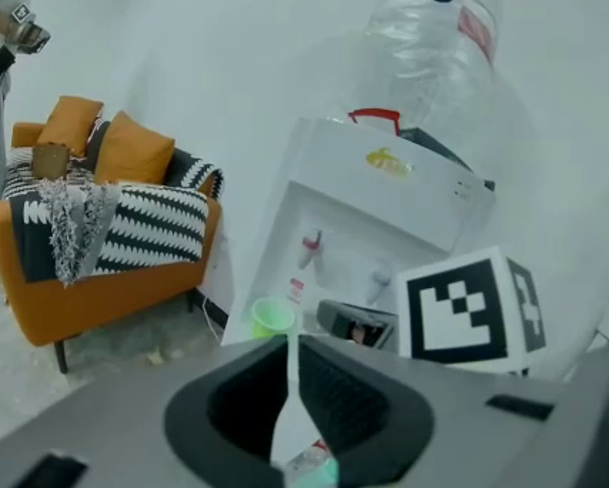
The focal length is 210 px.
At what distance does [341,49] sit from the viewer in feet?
1.68

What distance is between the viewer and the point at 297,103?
0.60m

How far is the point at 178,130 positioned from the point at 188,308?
2.727 feet

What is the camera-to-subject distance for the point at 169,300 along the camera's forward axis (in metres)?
0.91

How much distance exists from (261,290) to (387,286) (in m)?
0.22

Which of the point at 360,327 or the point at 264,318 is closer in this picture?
the point at 360,327

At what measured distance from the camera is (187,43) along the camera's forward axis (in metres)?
0.71

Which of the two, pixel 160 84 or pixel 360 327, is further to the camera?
pixel 160 84

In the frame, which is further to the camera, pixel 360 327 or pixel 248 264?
pixel 248 264

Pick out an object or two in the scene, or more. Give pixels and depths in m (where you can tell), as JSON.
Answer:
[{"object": "translucent green plastic cup", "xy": [270, 317], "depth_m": 0.377}, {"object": "thin sachet", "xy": [301, 437]}]

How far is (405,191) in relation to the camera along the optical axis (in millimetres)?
250

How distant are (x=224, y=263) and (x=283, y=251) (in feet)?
1.81

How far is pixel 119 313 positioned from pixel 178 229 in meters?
0.33

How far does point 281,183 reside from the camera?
0.31 m

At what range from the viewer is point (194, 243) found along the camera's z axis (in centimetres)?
64.0

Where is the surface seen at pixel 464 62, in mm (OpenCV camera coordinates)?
(246, -269, 218)

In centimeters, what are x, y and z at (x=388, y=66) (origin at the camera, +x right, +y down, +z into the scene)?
(13.2, -27.0, 25.8)

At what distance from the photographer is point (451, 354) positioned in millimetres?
94
